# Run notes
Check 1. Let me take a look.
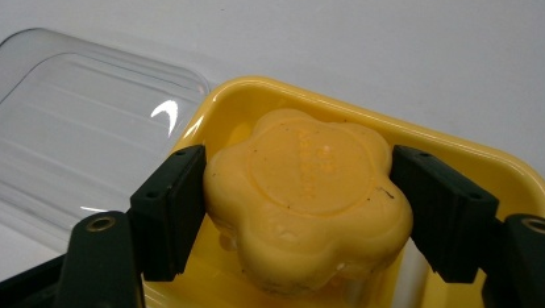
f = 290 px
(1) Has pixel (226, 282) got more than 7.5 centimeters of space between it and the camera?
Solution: Yes.
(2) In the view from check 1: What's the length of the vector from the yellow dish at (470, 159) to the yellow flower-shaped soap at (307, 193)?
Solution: 6.3 centimeters.
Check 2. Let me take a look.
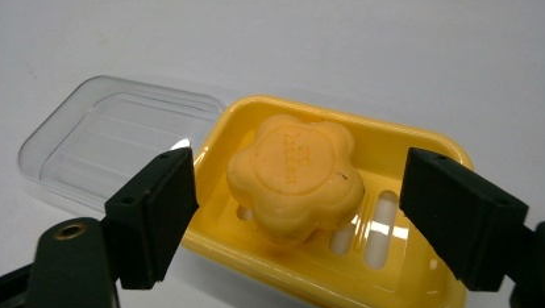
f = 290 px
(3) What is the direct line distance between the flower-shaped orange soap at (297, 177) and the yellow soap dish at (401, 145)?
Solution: 6.1 centimeters.
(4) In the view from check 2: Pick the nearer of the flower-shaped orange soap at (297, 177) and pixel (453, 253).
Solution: Pixel (453, 253).
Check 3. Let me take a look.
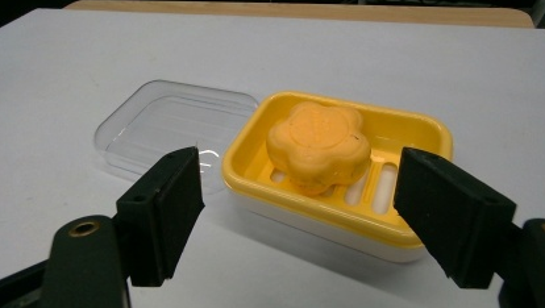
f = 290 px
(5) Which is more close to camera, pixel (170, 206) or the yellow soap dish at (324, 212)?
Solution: Pixel (170, 206).
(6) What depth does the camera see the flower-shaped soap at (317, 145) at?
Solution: 16.7 centimeters.
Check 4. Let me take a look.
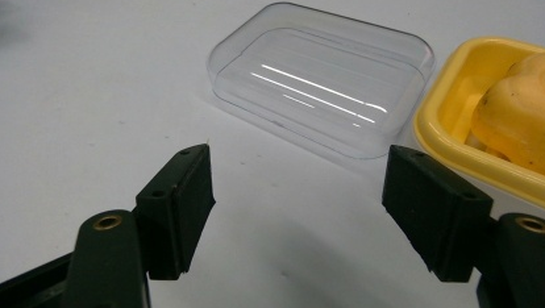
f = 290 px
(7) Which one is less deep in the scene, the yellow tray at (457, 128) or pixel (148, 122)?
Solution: The yellow tray at (457, 128).
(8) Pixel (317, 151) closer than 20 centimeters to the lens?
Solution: Yes.
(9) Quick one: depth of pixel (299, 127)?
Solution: 17.3 centimeters.
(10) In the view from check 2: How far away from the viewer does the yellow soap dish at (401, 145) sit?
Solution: 14.6 centimeters.
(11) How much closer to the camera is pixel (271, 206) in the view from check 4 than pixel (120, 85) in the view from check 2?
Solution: 10.4 centimeters.
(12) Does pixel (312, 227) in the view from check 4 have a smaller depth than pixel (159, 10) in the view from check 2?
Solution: Yes.
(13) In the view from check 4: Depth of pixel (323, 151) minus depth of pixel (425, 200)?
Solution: 8.5 centimeters.
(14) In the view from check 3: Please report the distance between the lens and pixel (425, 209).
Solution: 8.1 centimeters.
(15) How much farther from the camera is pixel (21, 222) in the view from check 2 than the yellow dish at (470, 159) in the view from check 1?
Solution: 8.5 centimeters.
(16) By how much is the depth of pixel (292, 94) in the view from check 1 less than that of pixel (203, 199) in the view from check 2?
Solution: 3.7 centimeters.
